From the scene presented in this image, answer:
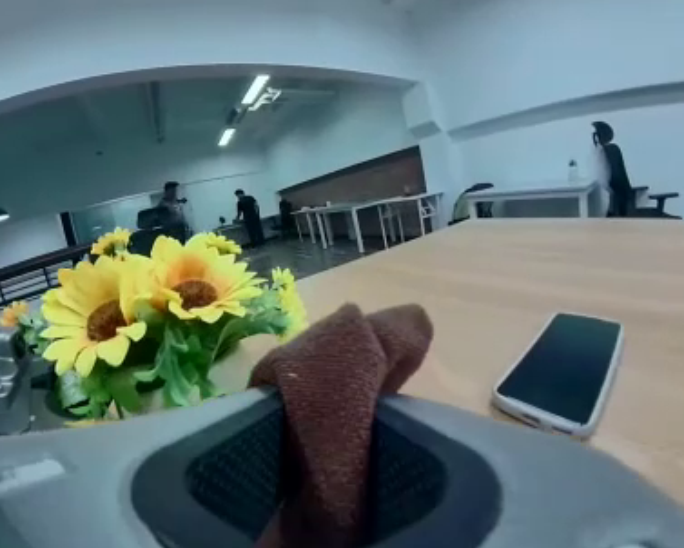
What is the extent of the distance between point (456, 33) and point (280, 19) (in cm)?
188.7

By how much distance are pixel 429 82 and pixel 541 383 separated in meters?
3.55

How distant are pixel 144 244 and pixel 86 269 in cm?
252.7

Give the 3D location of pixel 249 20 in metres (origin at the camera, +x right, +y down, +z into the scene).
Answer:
(-0.727, -2.036, 1.607)

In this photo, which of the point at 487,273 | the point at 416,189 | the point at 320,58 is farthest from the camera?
the point at 416,189

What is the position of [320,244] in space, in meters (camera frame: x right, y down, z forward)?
(-0.409, -0.563, 5.135)

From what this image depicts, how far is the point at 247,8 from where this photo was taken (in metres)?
1.57

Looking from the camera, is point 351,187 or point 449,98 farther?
point 351,187

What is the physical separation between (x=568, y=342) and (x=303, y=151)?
5845 mm

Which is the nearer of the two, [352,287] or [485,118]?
[352,287]

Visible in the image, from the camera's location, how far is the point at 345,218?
521.4 centimetres

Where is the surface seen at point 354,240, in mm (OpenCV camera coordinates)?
(236, -609, 4964)

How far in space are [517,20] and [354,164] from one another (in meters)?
3.10

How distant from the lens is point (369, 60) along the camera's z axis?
89.81 inches

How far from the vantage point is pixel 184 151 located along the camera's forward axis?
189.14 inches

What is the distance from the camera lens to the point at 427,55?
8.478ft

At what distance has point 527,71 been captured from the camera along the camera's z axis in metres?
1.91

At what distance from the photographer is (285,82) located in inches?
140.60

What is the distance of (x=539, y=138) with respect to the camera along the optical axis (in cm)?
216.4

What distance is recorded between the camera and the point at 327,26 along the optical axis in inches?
77.95

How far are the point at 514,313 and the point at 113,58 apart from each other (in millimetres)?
2443

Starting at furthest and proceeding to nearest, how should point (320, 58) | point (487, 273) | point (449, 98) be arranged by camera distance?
point (449, 98), point (320, 58), point (487, 273)

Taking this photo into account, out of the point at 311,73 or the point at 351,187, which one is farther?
the point at 351,187
